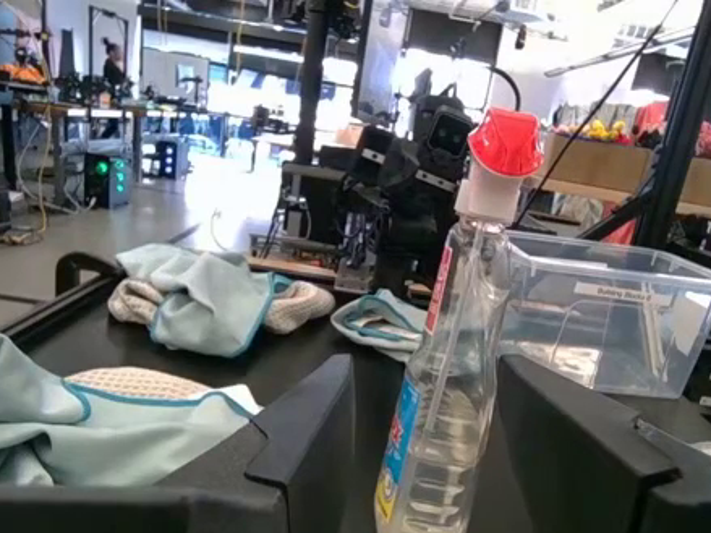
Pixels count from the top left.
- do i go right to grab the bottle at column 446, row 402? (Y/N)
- Y
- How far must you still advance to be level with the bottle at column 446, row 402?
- About 0.144 m
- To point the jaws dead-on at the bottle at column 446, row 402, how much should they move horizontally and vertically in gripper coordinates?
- Right by 0.024 m and down by 0.091 m
